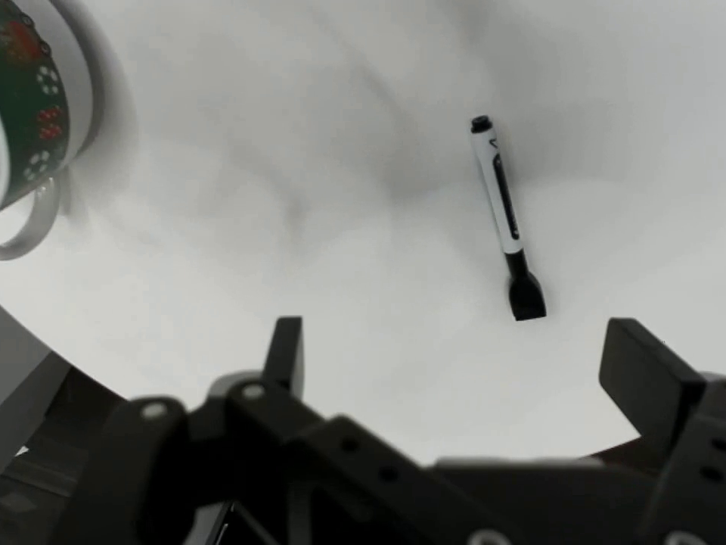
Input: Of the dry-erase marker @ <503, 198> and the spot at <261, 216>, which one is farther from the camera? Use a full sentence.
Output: For the spot at <261, 216> versus the dry-erase marker @ <503, 198>, the deeper object is the spot at <261, 216>.
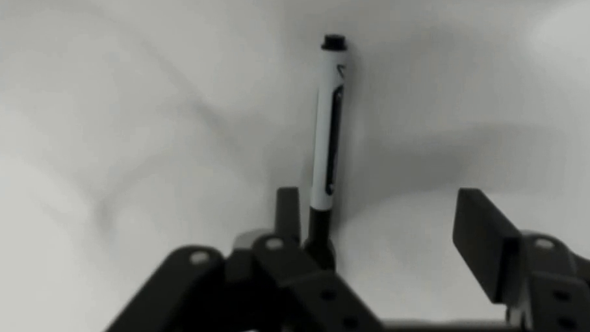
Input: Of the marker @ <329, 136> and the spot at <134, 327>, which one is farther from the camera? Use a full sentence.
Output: For the spot at <134, 327> versus the marker @ <329, 136>, the deeper object is the marker @ <329, 136>.
